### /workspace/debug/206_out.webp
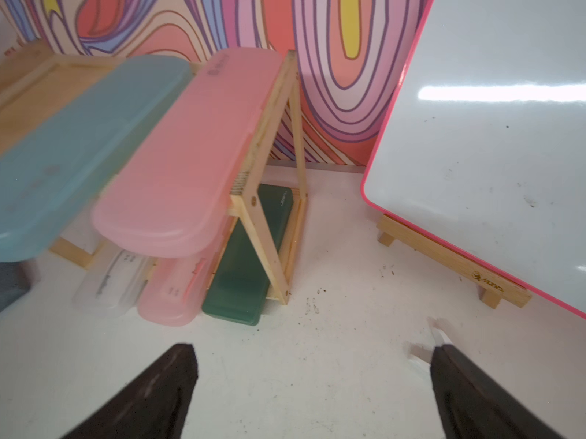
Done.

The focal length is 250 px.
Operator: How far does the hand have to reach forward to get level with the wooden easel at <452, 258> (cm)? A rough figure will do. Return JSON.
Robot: {"result_cm": 20}
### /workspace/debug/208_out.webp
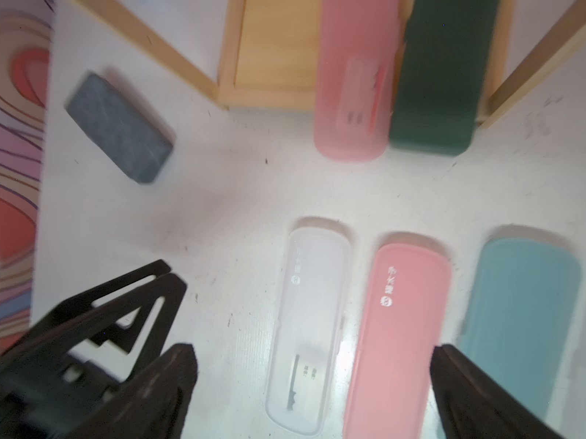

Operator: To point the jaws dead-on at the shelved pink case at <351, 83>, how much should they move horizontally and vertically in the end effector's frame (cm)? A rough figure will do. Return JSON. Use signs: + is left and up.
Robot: {"left_cm": -3, "up_cm": 9}
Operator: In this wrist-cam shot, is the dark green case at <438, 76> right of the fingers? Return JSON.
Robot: {"result": true}
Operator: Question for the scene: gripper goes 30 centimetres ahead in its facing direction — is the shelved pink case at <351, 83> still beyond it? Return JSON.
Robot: {"result": false}
